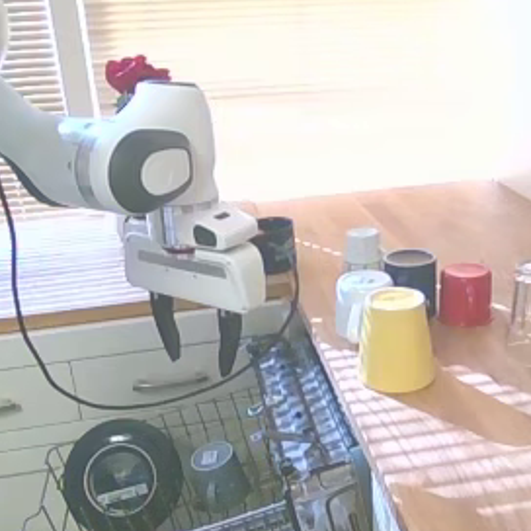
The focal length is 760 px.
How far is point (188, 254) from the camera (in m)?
0.88
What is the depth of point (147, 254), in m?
0.93
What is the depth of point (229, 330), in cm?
91.4
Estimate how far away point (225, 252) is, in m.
0.84
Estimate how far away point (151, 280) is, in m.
0.94
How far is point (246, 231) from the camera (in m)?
0.86
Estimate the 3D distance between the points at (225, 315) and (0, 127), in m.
0.31
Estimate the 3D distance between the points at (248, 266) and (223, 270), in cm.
3.2
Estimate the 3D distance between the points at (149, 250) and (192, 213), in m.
0.11
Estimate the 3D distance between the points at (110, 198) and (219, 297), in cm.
18.3
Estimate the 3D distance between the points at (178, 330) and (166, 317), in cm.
3.1
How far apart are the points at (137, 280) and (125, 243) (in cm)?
4.8
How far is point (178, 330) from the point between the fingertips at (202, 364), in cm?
5.4
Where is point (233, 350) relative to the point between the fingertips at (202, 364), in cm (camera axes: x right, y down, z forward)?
4.4, -1.9, -3.5
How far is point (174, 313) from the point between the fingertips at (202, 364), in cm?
7.4
